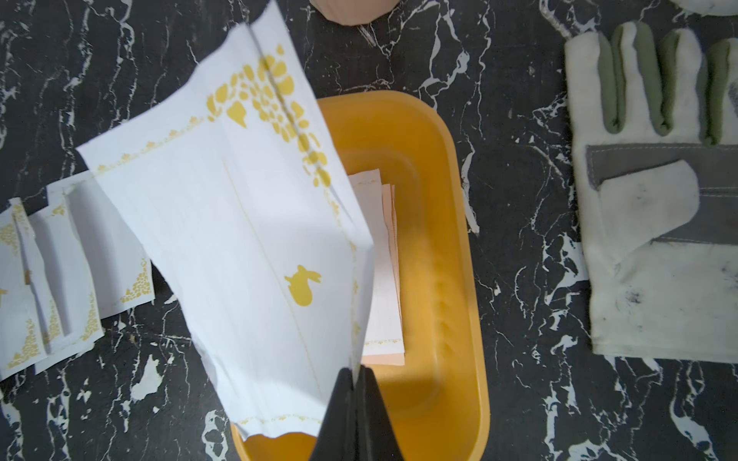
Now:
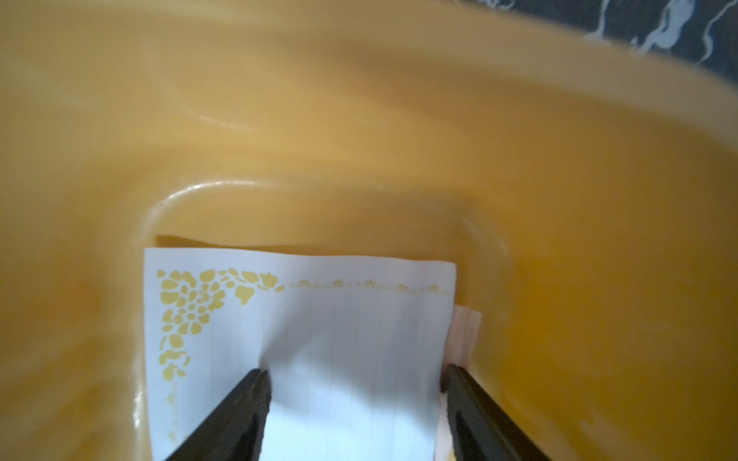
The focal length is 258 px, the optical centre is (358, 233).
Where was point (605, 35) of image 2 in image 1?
[434, 78]
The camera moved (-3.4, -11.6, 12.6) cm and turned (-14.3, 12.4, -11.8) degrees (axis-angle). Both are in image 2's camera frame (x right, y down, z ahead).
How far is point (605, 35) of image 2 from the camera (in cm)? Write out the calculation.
Same point in image 1: (434, 78)
Lens distortion: small, but non-square pixels can throw off triangulation
Estimated depth ≈ 9.3 cm
